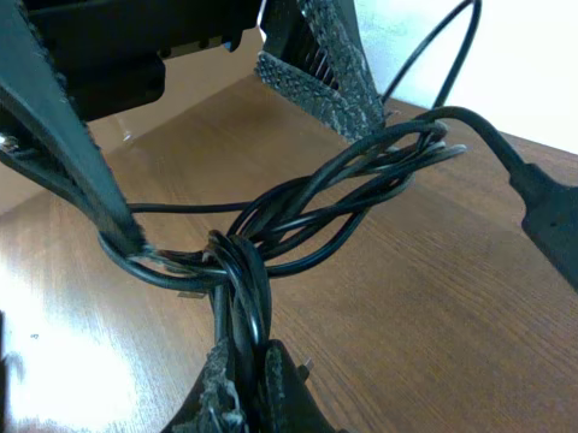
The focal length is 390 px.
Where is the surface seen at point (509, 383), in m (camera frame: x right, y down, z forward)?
(0.177, 0.134, 0.328)

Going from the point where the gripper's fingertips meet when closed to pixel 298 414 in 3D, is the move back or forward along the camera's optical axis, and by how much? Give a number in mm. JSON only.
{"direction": "back", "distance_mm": 35}

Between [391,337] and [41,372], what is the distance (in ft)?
1.39

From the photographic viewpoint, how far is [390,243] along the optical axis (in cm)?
46.9

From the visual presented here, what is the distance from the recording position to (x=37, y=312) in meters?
0.55

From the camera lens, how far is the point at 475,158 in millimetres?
537

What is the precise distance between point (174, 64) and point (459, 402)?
85.5 cm

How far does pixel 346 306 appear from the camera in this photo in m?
0.42

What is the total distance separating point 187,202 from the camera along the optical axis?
2.139ft

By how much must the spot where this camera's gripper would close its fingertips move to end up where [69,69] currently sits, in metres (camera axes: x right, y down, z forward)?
(-0.073, -0.089, 0.043)

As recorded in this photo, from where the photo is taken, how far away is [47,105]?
3.55 inches

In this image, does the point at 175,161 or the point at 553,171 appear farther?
the point at 175,161

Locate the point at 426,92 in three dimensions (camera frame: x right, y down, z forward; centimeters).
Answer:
(21.7, -19.8, 63.8)

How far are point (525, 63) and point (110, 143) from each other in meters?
0.81

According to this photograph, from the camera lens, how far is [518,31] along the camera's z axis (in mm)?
468

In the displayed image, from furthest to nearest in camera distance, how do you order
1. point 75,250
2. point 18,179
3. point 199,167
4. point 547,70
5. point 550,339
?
point 18,179
point 199,167
point 75,250
point 547,70
point 550,339

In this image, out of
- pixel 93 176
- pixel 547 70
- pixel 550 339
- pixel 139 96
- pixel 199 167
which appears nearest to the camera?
pixel 93 176

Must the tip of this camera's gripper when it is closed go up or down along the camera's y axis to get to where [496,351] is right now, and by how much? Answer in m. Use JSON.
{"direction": "down", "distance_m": 0.081}

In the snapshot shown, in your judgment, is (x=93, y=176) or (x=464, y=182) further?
(x=464, y=182)

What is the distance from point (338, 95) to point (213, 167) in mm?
582

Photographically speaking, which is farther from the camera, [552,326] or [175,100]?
[175,100]

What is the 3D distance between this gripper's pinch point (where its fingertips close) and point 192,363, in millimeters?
359

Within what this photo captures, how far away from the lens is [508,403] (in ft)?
1.04

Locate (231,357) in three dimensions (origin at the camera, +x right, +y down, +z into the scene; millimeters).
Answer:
(-12, 29, 80)

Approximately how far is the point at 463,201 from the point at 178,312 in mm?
372

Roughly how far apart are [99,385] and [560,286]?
48.4 centimetres

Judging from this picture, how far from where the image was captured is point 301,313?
42.9 cm
